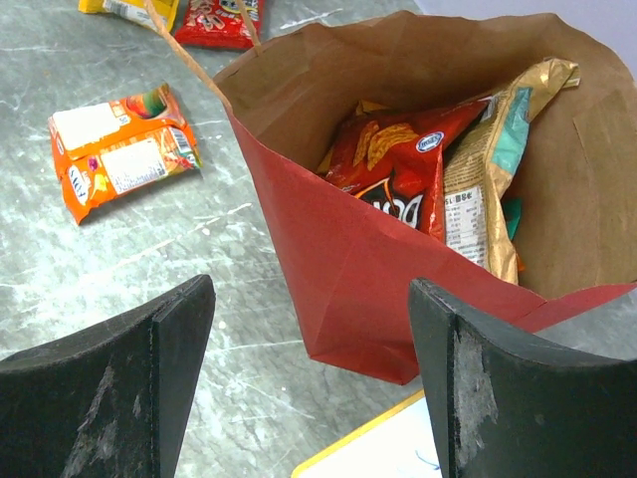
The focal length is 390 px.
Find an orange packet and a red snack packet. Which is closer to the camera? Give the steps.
Orange packet: at (117, 146), depth ~ 44.8 cm
Red snack packet: at (213, 24), depth ~ 52.3 cm
Comparison: 44.8 < 52.3
Closer: orange packet
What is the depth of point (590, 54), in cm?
30.1
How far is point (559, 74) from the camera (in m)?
0.32
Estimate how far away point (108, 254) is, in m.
0.45
